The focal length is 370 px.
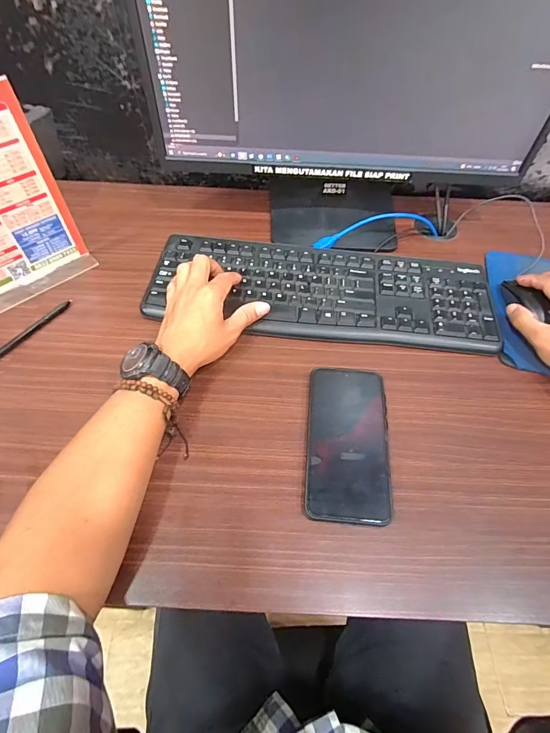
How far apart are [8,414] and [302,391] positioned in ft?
1.017

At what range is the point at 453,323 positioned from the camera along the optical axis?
453 mm

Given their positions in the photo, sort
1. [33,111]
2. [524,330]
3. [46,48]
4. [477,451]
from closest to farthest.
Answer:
[477,451], [524,330], [46,48], [33,111]

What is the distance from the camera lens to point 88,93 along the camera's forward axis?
55.7cm

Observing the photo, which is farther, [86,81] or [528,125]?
[86,81]

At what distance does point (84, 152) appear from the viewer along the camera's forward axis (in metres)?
0.628

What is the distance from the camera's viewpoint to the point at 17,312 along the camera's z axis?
1.532 ft

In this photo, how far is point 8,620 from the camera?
0.230 metres

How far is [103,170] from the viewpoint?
64.8 cm

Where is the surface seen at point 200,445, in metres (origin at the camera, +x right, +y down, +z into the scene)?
(-0.076, 0.080, 0.379)

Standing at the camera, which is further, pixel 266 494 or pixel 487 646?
pixel 487 646

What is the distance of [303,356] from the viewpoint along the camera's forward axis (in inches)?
17.30

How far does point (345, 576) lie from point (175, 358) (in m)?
0.253

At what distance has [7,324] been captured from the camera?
1.500ft

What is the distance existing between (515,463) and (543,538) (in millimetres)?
71

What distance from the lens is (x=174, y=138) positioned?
49.0 centimetres

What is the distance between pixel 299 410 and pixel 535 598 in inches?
10.20

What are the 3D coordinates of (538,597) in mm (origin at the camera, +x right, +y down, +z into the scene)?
(224, 197, 317)

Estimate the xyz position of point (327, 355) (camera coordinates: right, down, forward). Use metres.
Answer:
(0.061, -0.013, 0.439)

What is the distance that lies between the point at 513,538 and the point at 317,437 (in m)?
0.197

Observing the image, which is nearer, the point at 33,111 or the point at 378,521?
the point at 378,521

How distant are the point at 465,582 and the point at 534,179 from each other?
656 mm

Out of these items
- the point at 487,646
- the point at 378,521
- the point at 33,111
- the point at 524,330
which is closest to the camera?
the point at 378,521
